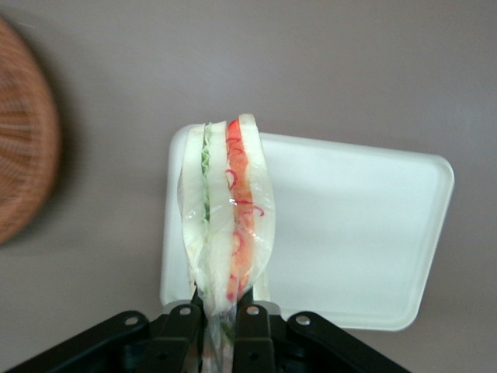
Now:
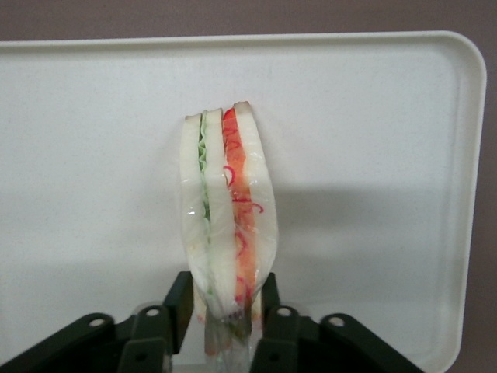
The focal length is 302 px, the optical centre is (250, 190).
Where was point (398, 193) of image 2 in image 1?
[402, 230]
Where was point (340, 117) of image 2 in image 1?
[381, 188]
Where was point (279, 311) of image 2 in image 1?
on the gripper
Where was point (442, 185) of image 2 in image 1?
[424, 229]
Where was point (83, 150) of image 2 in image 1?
hidden
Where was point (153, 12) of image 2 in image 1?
[298, 121]
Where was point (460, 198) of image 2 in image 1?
[431, 236]
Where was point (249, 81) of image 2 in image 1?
[340, 163]
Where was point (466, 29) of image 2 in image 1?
[448, 154]
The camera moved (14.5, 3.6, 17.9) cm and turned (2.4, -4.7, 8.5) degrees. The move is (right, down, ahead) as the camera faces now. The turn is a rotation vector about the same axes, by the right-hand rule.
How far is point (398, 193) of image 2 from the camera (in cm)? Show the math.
Match in image 1: (402, 230)
Lens distortion: small
With the camera's turn undone = (402, 230) rotated by (-2.4, 4.7, -8.5) degrees = (441, 219)
Parallax in x = 441 - 398 = 43 px
Pixels from centre = 441 - 250 = 191 px
Depth = (focal length * move right - pixels from centre * move ahead) / parallax = (302 * 14.5 - 191 * 17.9) / 43 = (4379 - 3418.9) / 43 = 960.1 / 43 = 22.3 cm
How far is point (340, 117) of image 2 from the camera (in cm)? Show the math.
Match in image 1: (381, 188)
Lens distortion: small
With the camera's turn undone = (381, 188) rotated by (-2.4, 4.7, -8.5) degrees = (411, 179)
Parallax in x = 411 - 340 = 71 px
Pixels from centre = 411 - 250 = 161 px
Depth = (focal length * move right - pixels from centre * move ahead) / parallax = (302 * 14.5 - 161 * 17.9) / 71 = (4379 - 2881.9) / 71 = 1497.1 / 71 = 21.1 cm
